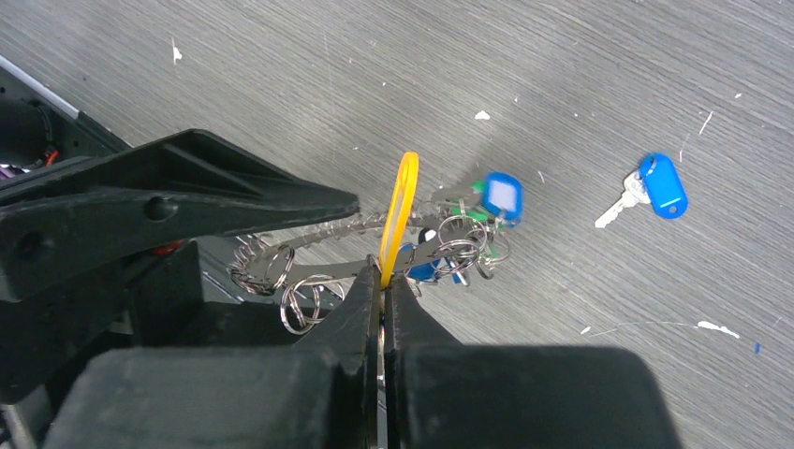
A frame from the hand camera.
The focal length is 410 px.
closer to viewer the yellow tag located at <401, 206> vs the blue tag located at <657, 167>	The yellow tag.
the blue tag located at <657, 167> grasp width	23 mm.
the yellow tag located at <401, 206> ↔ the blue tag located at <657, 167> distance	247 mm.
